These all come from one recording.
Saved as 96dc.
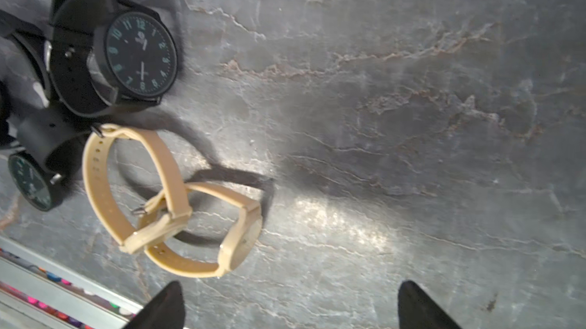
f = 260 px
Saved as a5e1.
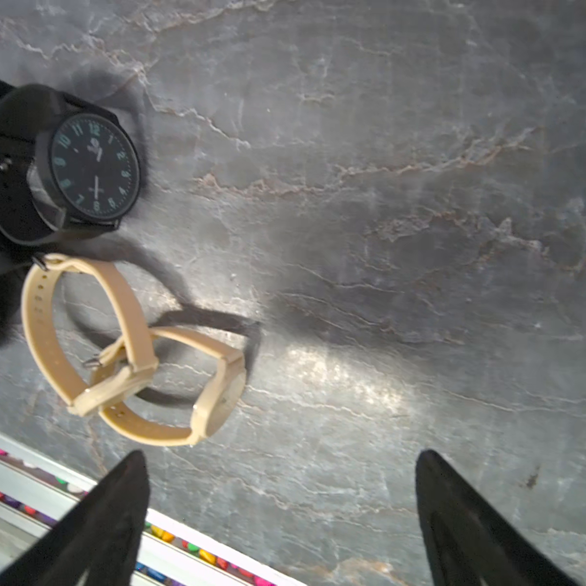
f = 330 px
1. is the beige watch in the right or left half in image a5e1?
Left
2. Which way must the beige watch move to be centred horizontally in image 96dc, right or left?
Right
